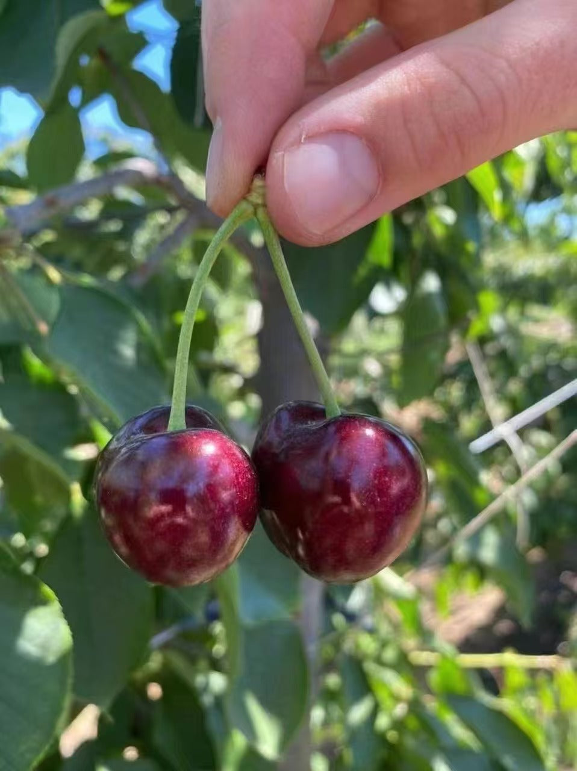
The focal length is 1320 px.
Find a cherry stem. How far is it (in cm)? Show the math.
Position in the image: (194, 308)
Edge pixels: (168, 429), (244, 200)
Span in pixels = sqrt((244 - 168)**2 + (429 - 200)**2) = 241 px
True span ~ 3.9 cm
Depth = focal length * true span / span in pixels = 1320 * 3.9 / 241 = 21.4 cm
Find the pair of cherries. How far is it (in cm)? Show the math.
Position in the image: (282, 480)
Edge pixels: (95, 494), (426, 490)
Span in pixels = sqrt((426 - 95)**2 + (494 - 490)**2) = 331 px
True span ~ 5.4 cm
Depth = focal length * true span / span in pixels = 1320 * 5.4 / 331 = 21.5 cm
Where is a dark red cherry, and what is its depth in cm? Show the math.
Position in the image: (338, 490)
Edge pixels: (271, 415), (397, 556)
Span in pixels = sqrt((397 - 271)**2 + (556 - 415)**2) = 189 px
True span ~ 3.1 cm
Depth = focal length * true span / span in pixels = 1320 * 3.1 / 189 = 21.7 cm
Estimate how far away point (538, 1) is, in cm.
23.1
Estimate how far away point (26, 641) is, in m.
0.23
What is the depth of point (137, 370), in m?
0.28
